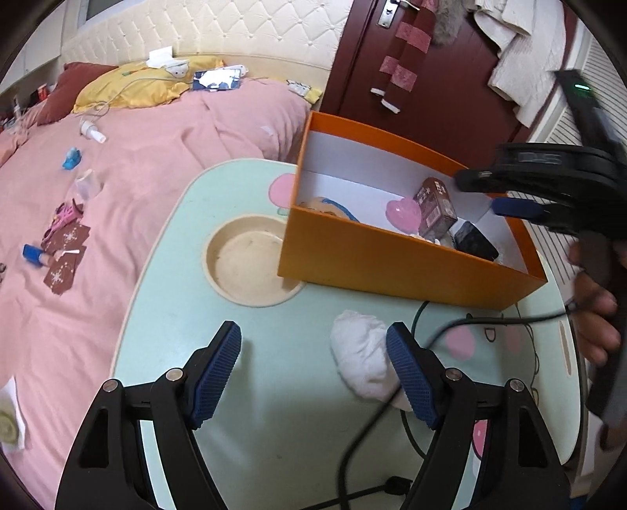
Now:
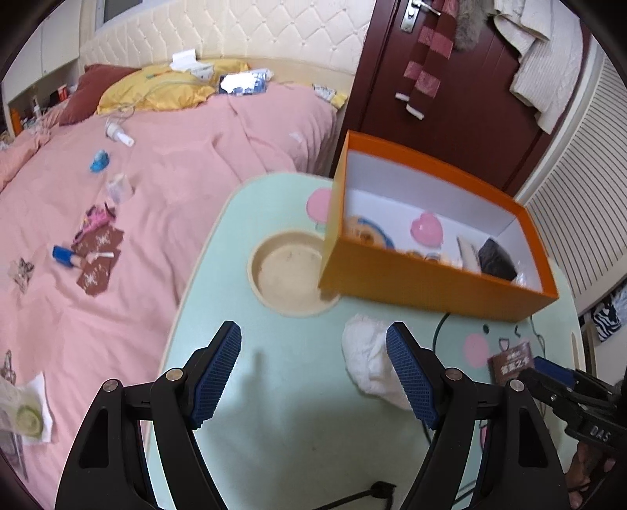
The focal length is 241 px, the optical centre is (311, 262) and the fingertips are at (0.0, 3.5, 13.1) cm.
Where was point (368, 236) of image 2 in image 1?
[330, 214]
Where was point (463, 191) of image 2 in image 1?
[435, 173]
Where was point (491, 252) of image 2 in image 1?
[469, 231]
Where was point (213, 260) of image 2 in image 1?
[167, 248]
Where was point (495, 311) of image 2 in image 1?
[479, 299]
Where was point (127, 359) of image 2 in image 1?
[90, 359]
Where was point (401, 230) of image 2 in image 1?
[371, 214]
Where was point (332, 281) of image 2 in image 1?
[292, 268]
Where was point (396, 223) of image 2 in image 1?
[366, 207]
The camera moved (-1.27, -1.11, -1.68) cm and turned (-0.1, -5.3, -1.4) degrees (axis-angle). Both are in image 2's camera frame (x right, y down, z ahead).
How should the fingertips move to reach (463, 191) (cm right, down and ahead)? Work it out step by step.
Match in image 1: (435, 173)
Lens distortion: noticeable, but triangulation still works here
Corrected for the turn = (435, 173) rotated by (0.1, 5.3, 1.4) degrees = (467, 171)
Shift in y = 171 - 191 = -20 px
Pixels from centre = 171 - 262 = -91 px
Depth = (focal length * move down - pixels from centre * move ahead) / shift = (241 * (-1.11) - (-91) * (-1.68)) / (-20) = (-267.51 - 152.88) / (-20) = -420.39 / (-20) = 21.0 cm
Right of the camera ~ 16.1 cm
Down from the camera ~ -7.6 cm
Offset = (right, down, depth) - fingertips = (16.1, -7.6, 21.0) - (0.0, 3.5, 13.1) = (16.1, -11.1, 7.9) cm
Between the fingers? no
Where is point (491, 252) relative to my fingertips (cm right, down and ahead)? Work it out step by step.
Match in image 1: (469, 231)
Lens distortion: too large to triangulate
Depth ~ 18.7 cm
Right of the camera ~ 17.6 cm
Down from the camera ~ -1.0 cm
Offset = (right, down, depth) - fingertips = (17.6, -1.0, 18.7) - (0.0, 3.5, 13.1) = (17.6, -4.5, 5.6) cm
Between the fingers? no
